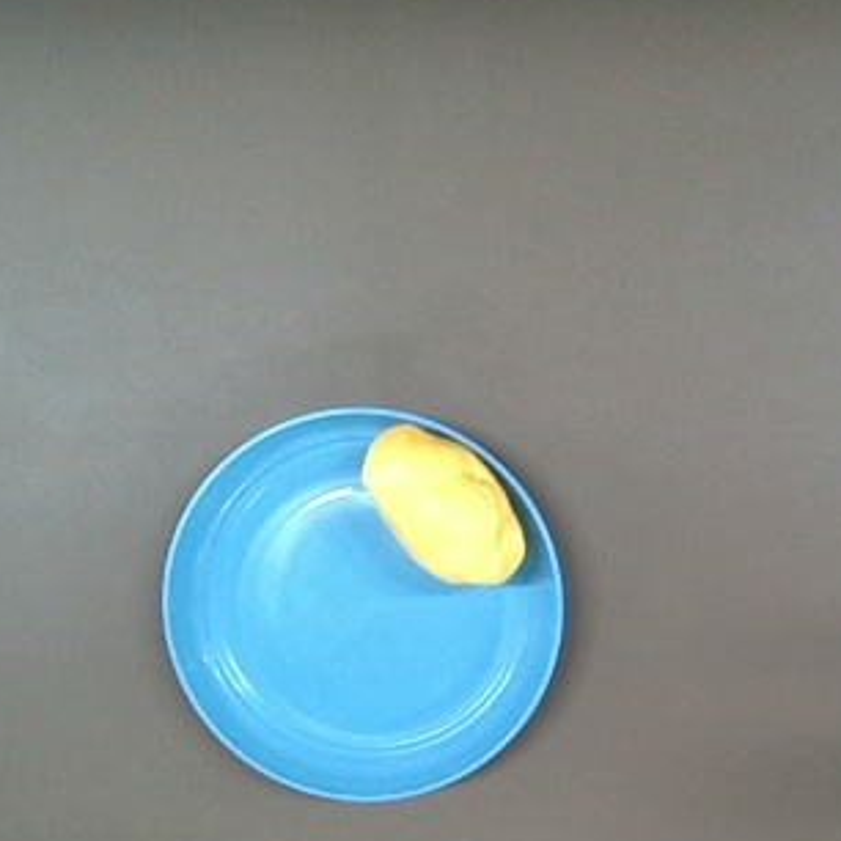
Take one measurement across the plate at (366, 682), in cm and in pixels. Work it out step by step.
True span ≈ 19.8 cm
Edge pixels: (223, 465), (504, 746)
Span in the image = √((504 - 223)² + (746 - 465)²) = 397 px
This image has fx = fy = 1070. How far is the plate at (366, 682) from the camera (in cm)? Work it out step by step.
Distance = focal length × true span / span in the image = 1070 × 19.8 / 397 = 53.4 cm
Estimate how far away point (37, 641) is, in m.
0.55
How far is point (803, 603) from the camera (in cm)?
56.0
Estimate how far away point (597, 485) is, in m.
0.55
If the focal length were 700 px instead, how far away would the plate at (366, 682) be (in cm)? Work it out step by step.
Distance = focal length × true span / span in the image = 700 × 19.8 / 397 = 34.9 cm
